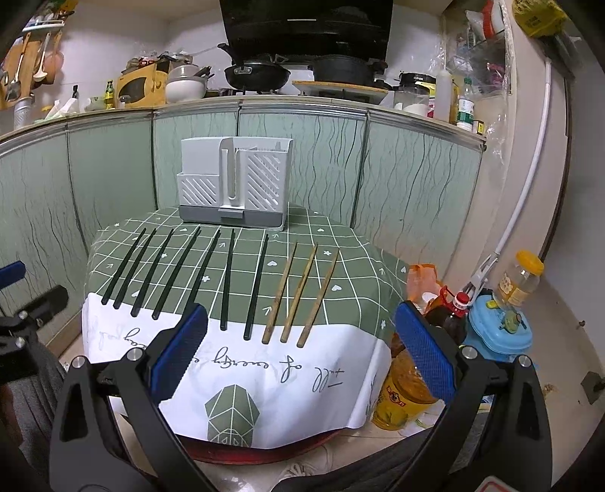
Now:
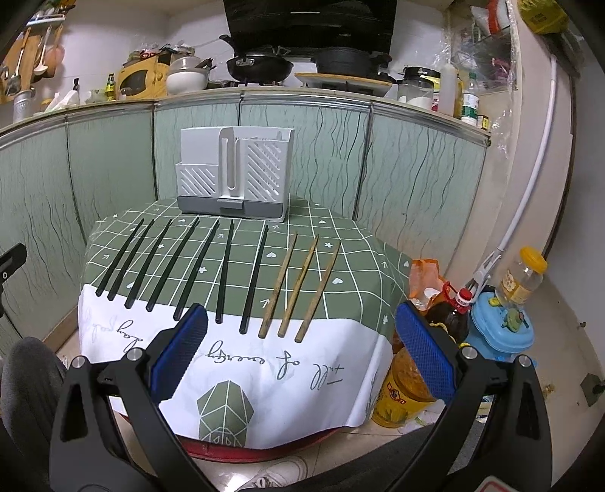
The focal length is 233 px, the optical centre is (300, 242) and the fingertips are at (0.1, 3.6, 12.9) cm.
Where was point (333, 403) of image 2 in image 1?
[334, 405]
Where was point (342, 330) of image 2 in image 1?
[342, 335]
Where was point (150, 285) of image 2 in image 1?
[155, 294]
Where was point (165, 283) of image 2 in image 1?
[169, 292]
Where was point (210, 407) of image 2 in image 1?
[218, 410]
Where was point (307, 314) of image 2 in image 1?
[308, 320]
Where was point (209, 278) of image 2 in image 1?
[213, 287]
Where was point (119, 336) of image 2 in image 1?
[127, 344]
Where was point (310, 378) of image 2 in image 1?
[312, 381]
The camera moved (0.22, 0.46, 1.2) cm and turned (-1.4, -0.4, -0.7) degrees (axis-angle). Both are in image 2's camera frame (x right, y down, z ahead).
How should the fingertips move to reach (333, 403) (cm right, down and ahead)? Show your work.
Match in image 1: (334, 405)
Lens distortion: too large to triangulate
Depth ~ 22.2 cm
Right of the camera ~ 3.9 cm
Down from the camera ~ 18.8 cm
From the fingertips = (right, down, depth) - fingertips = (3.9, 18.8, 22.2) - (0.1, 3.6, 12.9) = (3.8, 15.2, 9.3) cm
Is that point where the fingertips would close? no
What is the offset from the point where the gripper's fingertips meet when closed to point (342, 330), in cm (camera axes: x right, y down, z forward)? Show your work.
Match in image 1: (342, 335)
Lens distortion: small
Without the rotation = (342, 335) rotated by (1.4, 0.4, 0.7) degrees = (342, 329)
Shift in y = 329 - 330 = -1 px, too small to triangulate
Depth ~ 24.7 cm
Right of the camera ~ 4.8 cm
Down from the camera ~ 10.0 cm
From the fingertips = (right, down, depth) - fingertips = (4.8, 10.0, 24.7) - (0.1, 3.6, 12.9) = (4.7, 6.4, 11.8) cm
Is that point where the fingertips would close? no
